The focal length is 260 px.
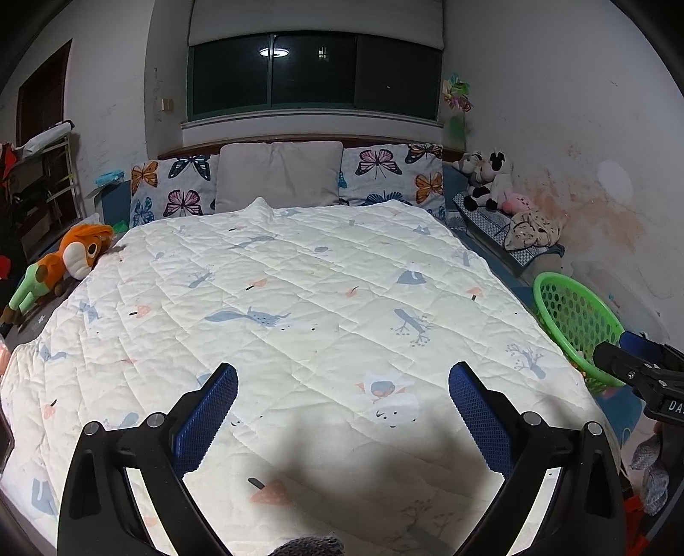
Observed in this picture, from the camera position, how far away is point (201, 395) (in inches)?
3.13

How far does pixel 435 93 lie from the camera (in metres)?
1.629

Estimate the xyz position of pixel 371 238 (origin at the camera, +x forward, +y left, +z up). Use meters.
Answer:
(0.472, -0.054, 0.096)

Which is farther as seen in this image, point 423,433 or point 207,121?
point 207,121

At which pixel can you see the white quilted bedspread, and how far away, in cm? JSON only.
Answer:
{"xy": [324, 299], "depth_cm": 32.2}

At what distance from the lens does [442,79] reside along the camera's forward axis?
1519 millimetres

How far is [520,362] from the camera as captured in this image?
24.0 centimetres

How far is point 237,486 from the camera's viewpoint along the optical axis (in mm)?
140

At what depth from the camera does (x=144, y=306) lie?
0.293m

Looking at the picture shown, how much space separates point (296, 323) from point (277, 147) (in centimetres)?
106.5

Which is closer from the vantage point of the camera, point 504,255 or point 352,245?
point 352,245

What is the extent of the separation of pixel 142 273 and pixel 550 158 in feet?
5.025

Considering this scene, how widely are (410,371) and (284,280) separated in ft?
0.667

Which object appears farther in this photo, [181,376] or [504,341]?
[504,341]

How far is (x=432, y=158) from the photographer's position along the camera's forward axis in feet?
3.753

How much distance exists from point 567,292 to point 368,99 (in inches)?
77.08

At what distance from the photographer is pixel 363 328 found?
28.5 centimetres

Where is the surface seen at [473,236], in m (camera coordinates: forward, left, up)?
(1.284, -0.712, 0.294)
